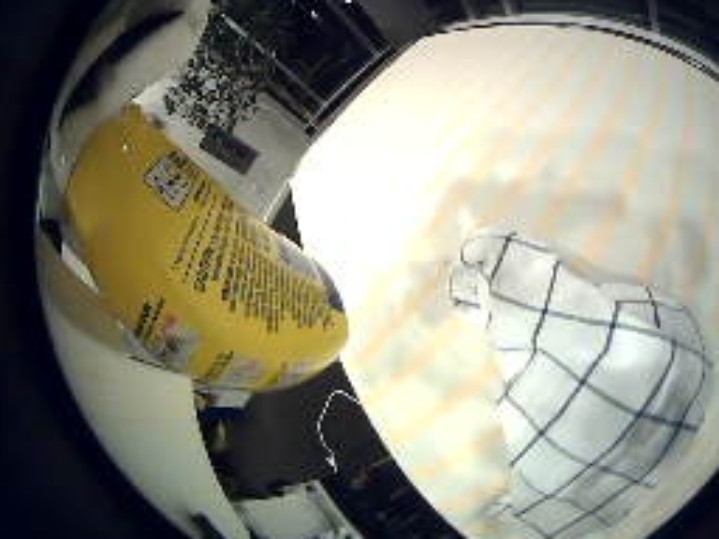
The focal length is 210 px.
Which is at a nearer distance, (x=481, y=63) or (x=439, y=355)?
(x=439, y=355)

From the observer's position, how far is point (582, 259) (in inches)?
5.82

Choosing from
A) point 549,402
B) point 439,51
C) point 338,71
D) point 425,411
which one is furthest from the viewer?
point 338,71

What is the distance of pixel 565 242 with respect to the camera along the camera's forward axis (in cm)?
16.5

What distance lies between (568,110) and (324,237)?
0.571 metres

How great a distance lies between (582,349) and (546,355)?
1.50 inches

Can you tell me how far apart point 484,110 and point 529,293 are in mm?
375

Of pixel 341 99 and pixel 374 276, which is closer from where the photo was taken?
pixel 374 276

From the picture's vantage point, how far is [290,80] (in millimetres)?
2595

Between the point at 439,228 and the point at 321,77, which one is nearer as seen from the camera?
the point at 439,228

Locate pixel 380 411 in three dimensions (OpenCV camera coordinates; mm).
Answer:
(19, 210, 292)

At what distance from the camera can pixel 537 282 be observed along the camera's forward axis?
0.136 meters

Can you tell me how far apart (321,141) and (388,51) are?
324.7cm

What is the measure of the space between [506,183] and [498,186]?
13 mm

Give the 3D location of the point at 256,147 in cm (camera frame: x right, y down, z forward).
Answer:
(-146.2, -151.9, 249.7)

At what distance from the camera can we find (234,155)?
2427 mm

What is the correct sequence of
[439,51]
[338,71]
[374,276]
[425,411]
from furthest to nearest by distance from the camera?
[338,71]
[439,51]
[374,276]
[425,411]

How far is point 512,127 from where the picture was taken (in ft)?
0.783

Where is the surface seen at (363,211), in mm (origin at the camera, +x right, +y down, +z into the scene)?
(6, -120, 442)

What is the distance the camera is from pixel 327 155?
0.704m

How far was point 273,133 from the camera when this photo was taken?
2.481 meters

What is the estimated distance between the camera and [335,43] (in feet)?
7.927

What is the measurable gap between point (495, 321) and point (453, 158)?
28.8 centimetres
